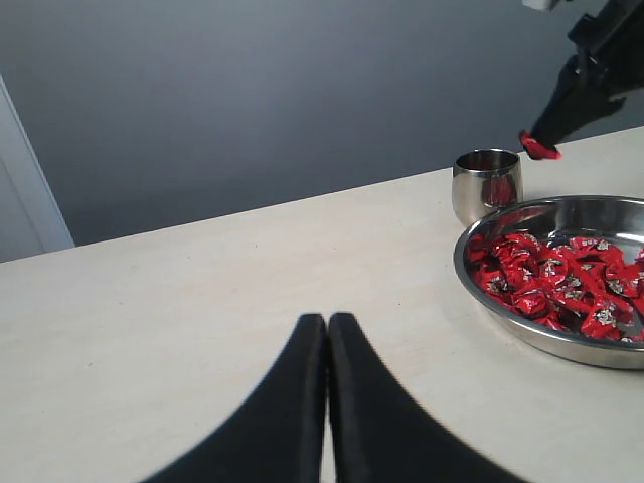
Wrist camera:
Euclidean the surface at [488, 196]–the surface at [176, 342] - 36.8 cm
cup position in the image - [488, 186]
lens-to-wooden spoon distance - not visible
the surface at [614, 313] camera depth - 40.5 cm
